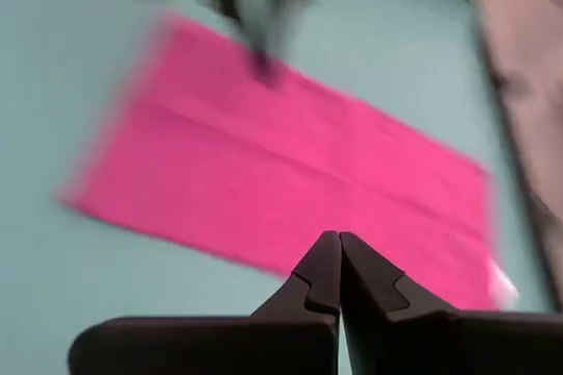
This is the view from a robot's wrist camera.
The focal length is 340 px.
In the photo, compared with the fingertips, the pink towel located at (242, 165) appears higher.
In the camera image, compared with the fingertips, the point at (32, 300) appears lower.
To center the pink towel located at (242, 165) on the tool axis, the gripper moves 2.8 inches left and 1.7 inches down.
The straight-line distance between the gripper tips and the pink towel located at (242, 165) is 9.8 inches.
